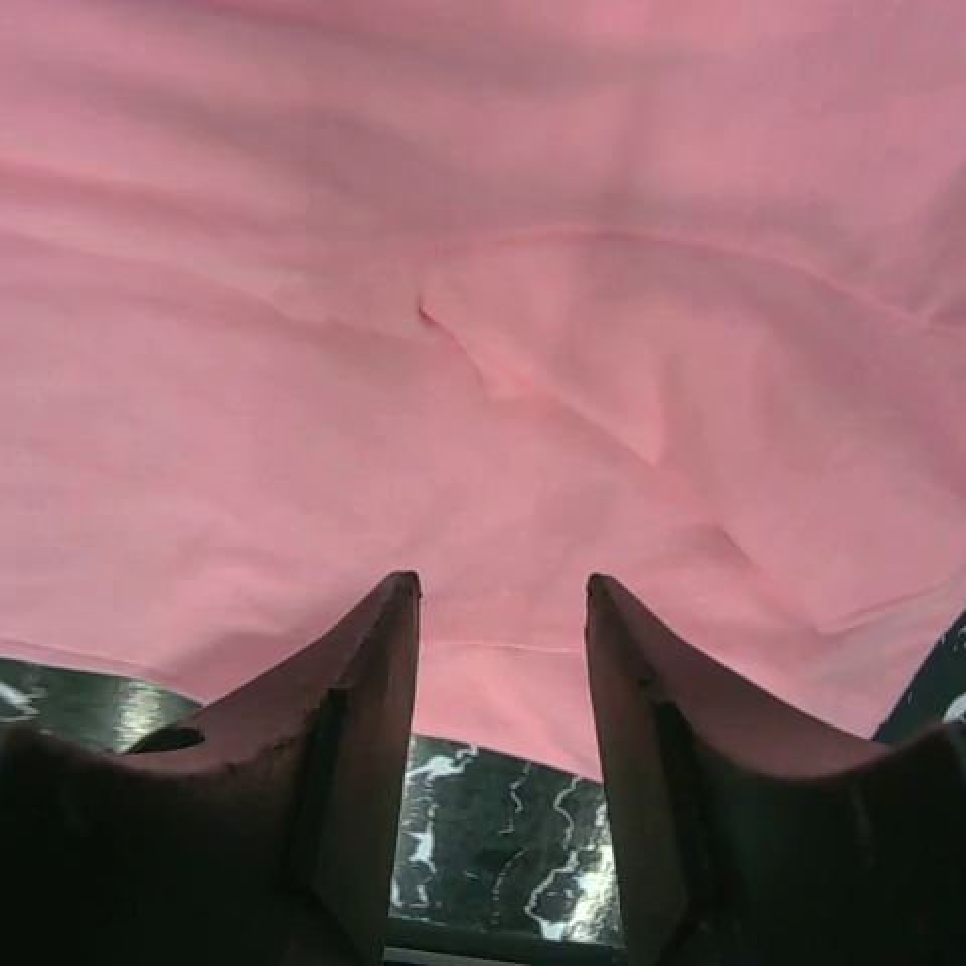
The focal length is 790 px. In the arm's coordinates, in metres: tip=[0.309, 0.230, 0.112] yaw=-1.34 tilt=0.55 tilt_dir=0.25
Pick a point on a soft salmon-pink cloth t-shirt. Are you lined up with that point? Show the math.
Soft salmon-pink cloth t-shirt: at (264, 302)
Going straight down, the gripper lands at: (504, 467)
Offset right in the picture: about -0.064 m
Offset up in the picture: about 0.048 m
Picture right, in the arm's axes = (cos(yaw), sin(yaw)) = (cos(-1.34), sin(-1.34)) = (0.229, -0.973)
Picture up, in the arm's axes = (-sin(yaw), cos(yaw)) = (0.973, 0.229)
Move = offset right * picture right + offset up * picture up = -0.064 * (0.229, -0.973) + 0.048 * (0.973, 0.229) = (0.032, 0.073) m
Target = tip + move = (0.309, 0.230) + (0.032, 0.073) = (0.341, 0.303) m
Distance to move = sqrt(0.032^2 + 0.073^2) = 0.080 m
Lined up (within 0.02 m)? 0.080 >= 0.02, so no
